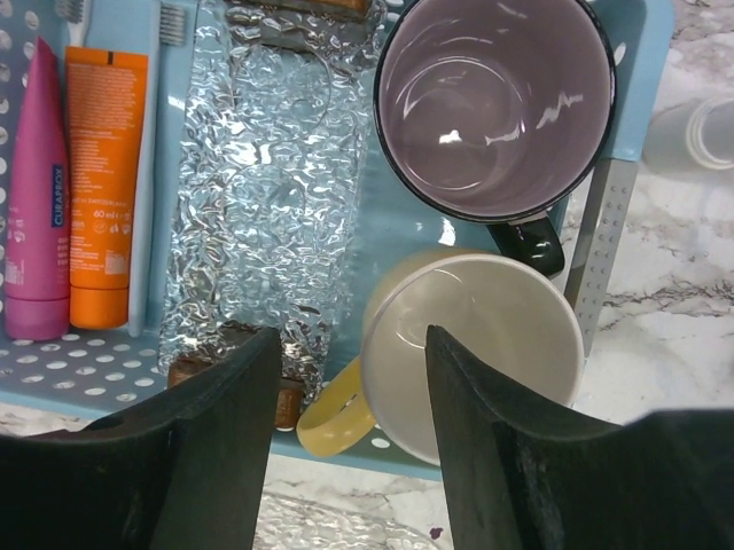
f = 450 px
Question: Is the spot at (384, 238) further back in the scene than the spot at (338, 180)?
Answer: Yep.

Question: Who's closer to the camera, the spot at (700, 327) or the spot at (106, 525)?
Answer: Pretty sure it's the spot at (106, 525).

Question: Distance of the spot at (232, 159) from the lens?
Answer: Maybe 18.3 cm.

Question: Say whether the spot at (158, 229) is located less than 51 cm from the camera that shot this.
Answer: Yep.

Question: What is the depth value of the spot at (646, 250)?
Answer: It's roughly 25.7 cm from the lens.

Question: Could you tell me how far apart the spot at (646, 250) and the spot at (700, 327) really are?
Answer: I get 5.9 cm.

